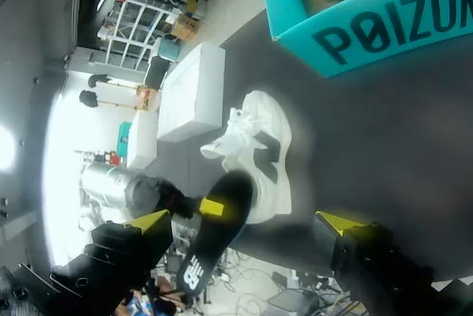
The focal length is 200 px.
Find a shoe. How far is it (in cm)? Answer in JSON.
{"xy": [254, 144], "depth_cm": 38.0}
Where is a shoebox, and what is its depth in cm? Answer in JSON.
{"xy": [384, 9], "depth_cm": 16.4}
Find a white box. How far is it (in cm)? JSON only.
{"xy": [193, 88], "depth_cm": 59.1}
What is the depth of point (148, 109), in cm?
440.8
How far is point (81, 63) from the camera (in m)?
3.342
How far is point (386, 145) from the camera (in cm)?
26.2
